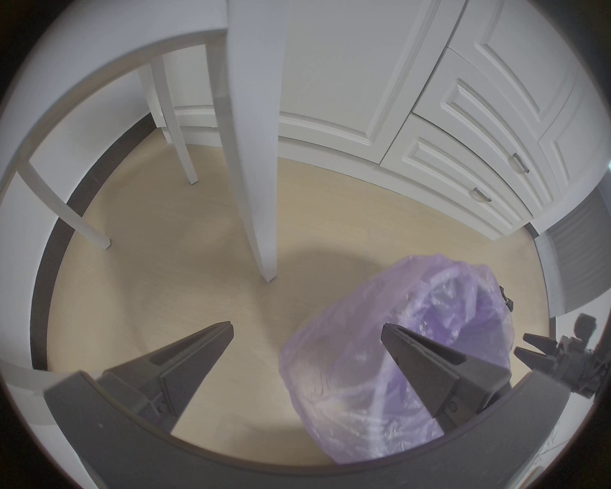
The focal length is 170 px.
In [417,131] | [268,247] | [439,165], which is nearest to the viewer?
[268,247]

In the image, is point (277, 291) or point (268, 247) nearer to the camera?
point (268, 247)

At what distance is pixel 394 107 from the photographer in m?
0.283

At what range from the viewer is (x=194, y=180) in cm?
40.7

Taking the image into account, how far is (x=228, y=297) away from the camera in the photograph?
0.307m

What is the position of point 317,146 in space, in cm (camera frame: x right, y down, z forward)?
(3.7, -29.2, 44.3)

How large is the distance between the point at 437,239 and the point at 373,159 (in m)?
0.345

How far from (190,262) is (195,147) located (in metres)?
0.458

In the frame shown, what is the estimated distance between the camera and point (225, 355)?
10.20 inches

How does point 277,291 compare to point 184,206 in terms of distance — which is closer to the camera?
point 277,291

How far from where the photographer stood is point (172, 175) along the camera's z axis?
1.366 feet

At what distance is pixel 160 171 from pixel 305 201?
512 mm

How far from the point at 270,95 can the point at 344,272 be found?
35.9cm

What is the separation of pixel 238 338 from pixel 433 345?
320 mm

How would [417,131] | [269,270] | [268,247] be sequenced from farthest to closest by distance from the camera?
[417,131], [269,270], [268,247]

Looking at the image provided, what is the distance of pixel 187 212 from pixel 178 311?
24.8cm

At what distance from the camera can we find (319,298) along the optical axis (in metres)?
0.339

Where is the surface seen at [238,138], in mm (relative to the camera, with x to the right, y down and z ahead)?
(-32, -51, 66)

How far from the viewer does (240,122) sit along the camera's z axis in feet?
0.198

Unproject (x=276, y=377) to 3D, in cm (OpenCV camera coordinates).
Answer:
(-5.4, 24.9, 25.7)

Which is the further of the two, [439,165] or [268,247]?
[439,165]

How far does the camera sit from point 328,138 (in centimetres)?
40.4

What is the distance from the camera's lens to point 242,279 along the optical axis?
327 mm
